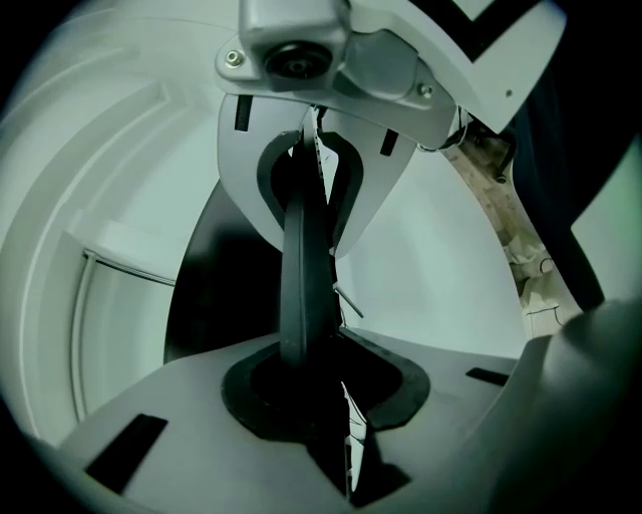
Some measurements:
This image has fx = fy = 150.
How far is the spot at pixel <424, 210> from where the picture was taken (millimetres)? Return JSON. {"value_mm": 358}
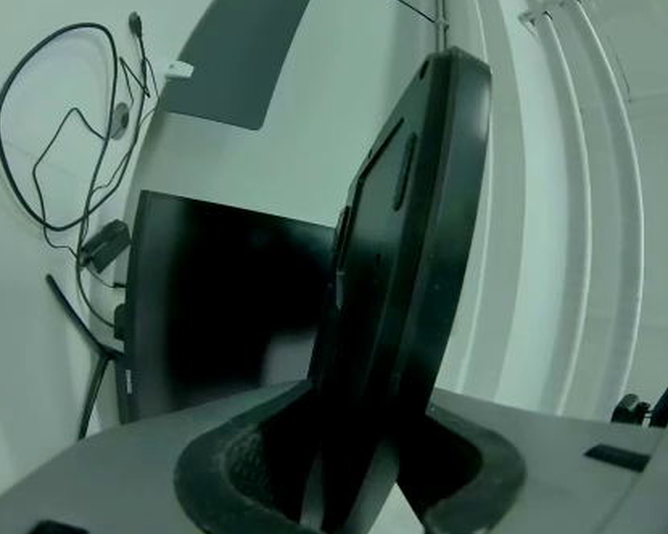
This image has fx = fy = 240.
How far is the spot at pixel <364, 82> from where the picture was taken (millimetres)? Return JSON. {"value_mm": 880}
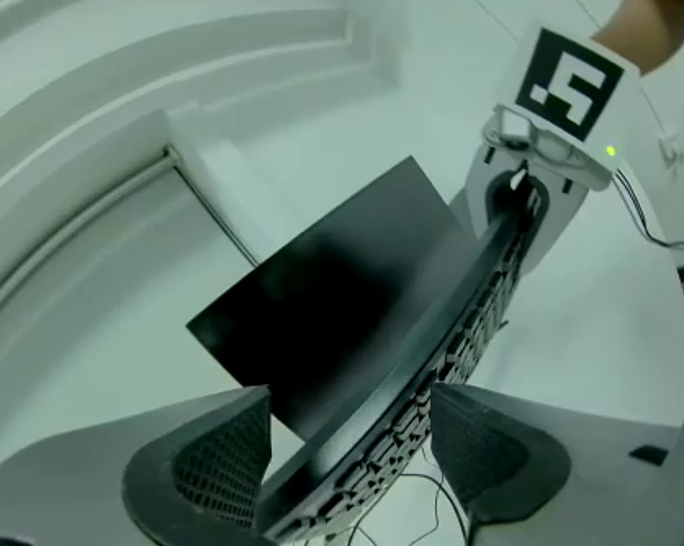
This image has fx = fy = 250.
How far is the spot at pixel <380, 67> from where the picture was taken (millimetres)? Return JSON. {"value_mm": 1020}
